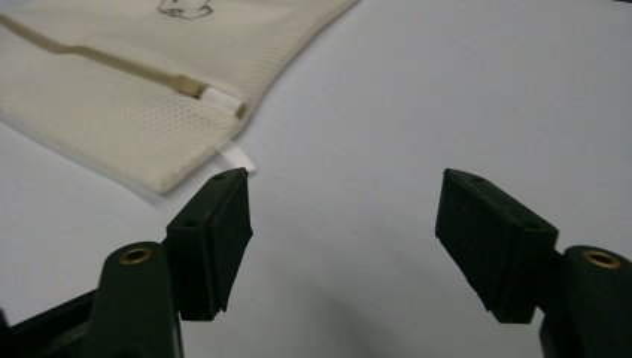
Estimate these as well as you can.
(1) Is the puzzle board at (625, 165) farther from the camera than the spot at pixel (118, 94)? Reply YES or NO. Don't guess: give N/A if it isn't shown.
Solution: N/A
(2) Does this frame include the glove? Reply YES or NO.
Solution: NO.
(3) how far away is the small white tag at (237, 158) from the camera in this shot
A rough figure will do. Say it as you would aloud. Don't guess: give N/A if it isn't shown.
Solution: Nineteen centimetres.
